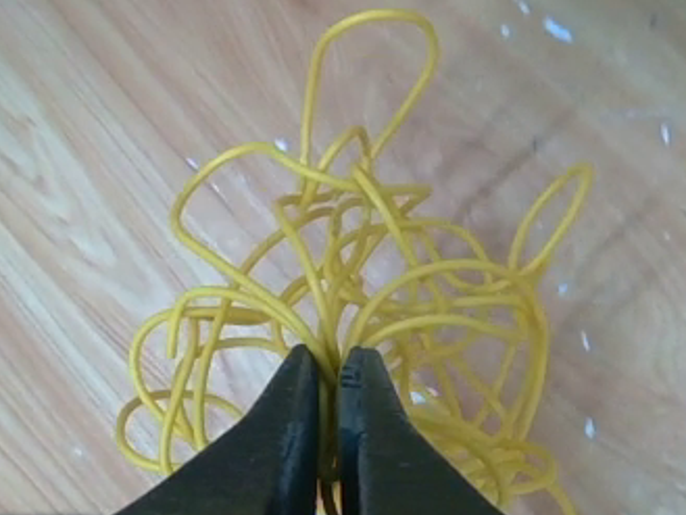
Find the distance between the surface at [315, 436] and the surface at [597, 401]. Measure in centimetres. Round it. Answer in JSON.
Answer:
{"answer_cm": 13}
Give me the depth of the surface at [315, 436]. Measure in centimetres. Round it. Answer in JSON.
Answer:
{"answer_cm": 11}
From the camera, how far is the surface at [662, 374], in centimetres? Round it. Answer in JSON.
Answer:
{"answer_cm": 21}
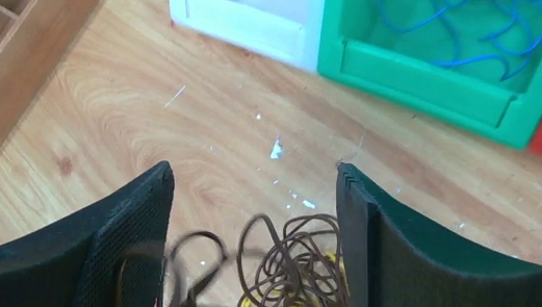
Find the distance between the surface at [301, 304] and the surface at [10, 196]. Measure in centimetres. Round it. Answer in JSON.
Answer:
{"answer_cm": 25}
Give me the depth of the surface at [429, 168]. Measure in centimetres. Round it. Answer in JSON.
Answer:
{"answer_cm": 26}
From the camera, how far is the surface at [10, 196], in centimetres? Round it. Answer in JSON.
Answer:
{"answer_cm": 36}
